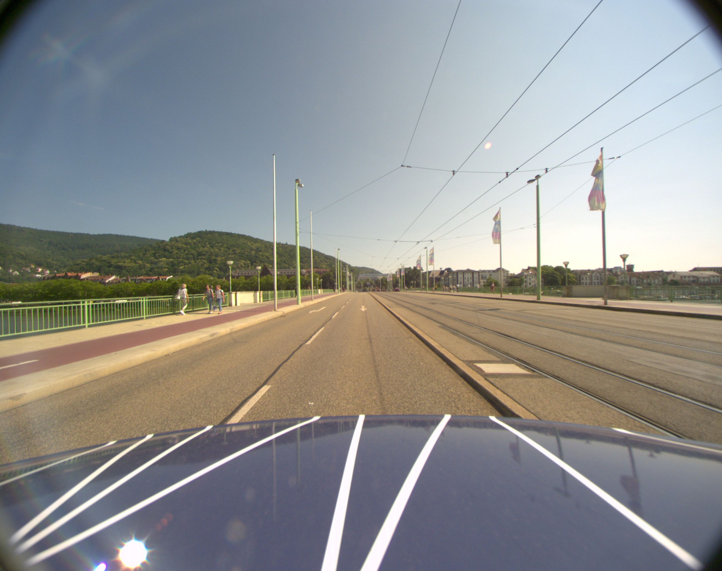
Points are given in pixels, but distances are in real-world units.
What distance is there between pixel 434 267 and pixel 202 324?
161 ft

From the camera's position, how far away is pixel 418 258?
2608 inches

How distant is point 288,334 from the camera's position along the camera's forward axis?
944cm

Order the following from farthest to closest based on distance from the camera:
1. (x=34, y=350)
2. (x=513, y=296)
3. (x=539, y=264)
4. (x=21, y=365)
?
(x=513, y=296)
(x=539, y=264)
(x=34, y=350)
(x=21, y=365)

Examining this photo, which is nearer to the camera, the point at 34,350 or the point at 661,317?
the point at 34,350

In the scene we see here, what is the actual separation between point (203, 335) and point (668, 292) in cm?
2662

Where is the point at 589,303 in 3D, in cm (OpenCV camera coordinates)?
(1647, 108, 1836)

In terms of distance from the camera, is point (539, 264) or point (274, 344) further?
point (539, 264)

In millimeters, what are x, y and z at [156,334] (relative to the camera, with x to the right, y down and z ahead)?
(-7214, 1611, 8903)

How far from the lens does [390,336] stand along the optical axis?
8.37 meters

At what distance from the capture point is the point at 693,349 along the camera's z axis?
5787 millimetres

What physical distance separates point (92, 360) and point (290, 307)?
14.5m

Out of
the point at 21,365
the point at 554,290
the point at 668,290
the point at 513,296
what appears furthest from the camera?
the point at 513,296

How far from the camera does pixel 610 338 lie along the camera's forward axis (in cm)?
710

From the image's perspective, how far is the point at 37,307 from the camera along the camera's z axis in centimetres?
790

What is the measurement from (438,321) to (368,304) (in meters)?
12.9

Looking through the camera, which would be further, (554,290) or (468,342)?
(554,290)

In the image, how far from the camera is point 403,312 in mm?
14896

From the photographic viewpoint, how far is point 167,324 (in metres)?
11.0

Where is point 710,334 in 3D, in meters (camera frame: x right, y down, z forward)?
(10.82, 1.44, 7.88)

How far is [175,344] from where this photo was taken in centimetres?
731

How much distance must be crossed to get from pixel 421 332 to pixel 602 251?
617 inches

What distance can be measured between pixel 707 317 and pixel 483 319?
30.7 feet
